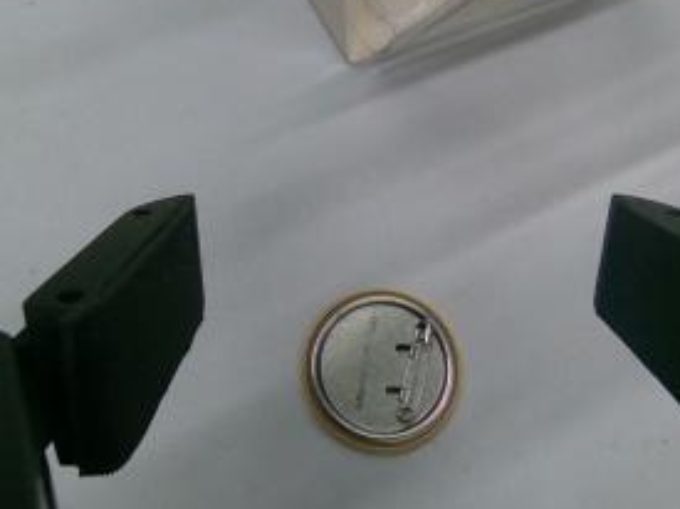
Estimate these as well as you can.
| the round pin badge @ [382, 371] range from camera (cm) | 15 |
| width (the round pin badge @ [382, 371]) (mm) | 42 |
